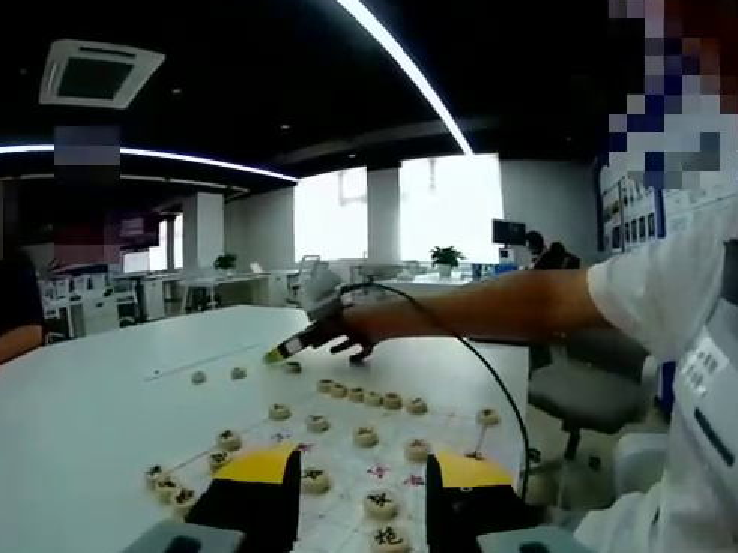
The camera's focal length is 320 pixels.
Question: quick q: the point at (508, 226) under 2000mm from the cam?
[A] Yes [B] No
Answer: [B]

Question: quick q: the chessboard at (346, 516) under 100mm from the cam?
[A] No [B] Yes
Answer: [A]

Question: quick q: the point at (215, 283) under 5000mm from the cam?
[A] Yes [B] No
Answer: [A]

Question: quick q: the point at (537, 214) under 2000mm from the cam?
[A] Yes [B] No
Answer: [B]

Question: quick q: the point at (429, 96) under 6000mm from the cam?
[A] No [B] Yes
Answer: [B]

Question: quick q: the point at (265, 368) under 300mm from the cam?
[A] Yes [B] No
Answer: [B]

